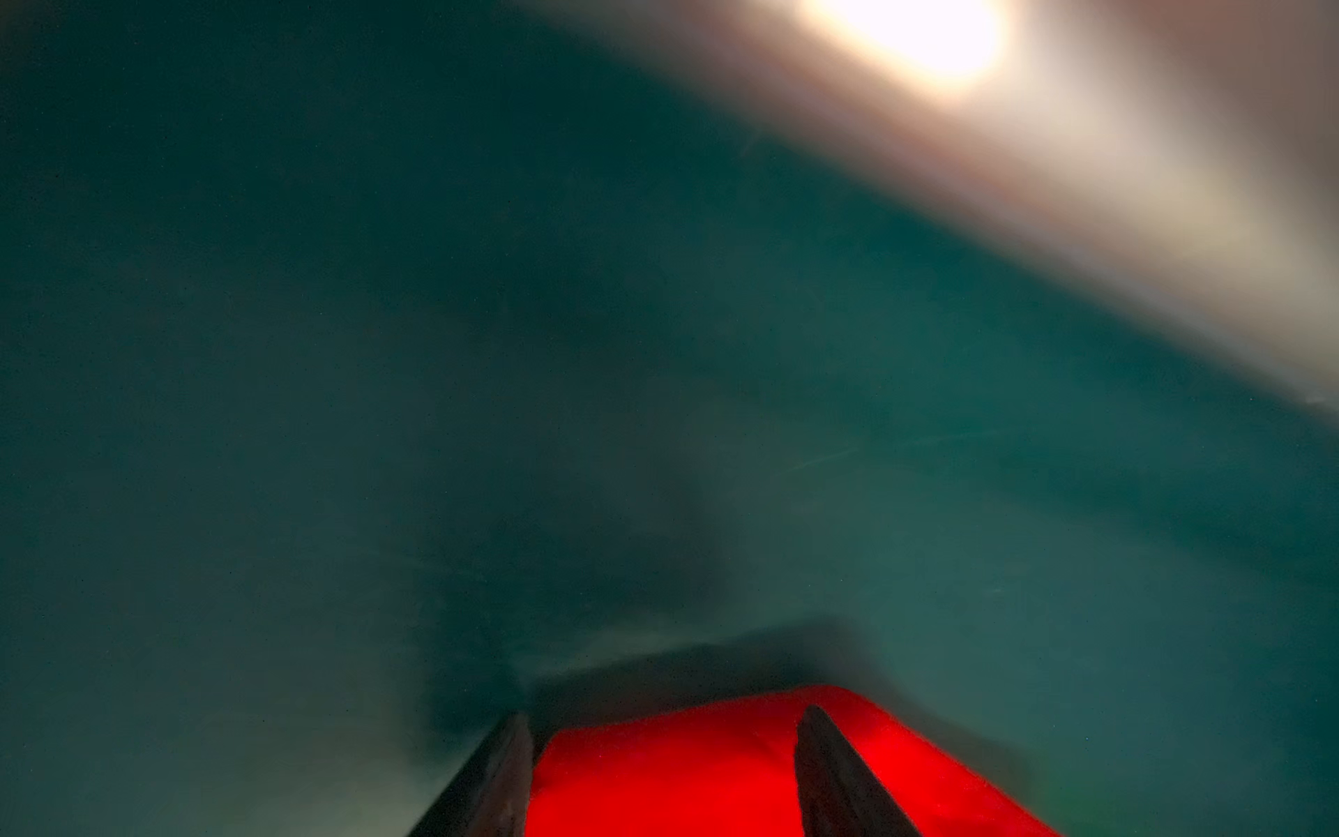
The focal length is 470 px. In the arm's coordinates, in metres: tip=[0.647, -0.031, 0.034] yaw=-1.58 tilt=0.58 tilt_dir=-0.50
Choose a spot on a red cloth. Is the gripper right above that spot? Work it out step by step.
Red cloth: pixel (593, 794)
Spot straight below the gripper: (635, 675)
Gap right in the image ≈ -0.011 m
Gap up in the image ≈ -0.019 m
Image right, in the arm's axes = (cos(yaw), sin(yaw)) = (cos(-1.58), sin(-1.58)) = (-0.009, -1.000)
Image up, in the arm's axes = (-sin(yaw), cos(yaw)) = (1.000, -0.009)
Move = gap right × image right + gap up × image up = -0.011 × (-0.009, -1.000) + (-0.019) × (1.000, -0.009) = (-0.019, 0.011) m
Target = tip + move = (0.647, -0.031) + (-0.019, 0.011) = (0.628, -0.020) m
Length of the move = √((-0.019)² + 0.011²) = 0.022 m
Lined up (within 0.02 m)? 0.022 ≥ 0.02, so no
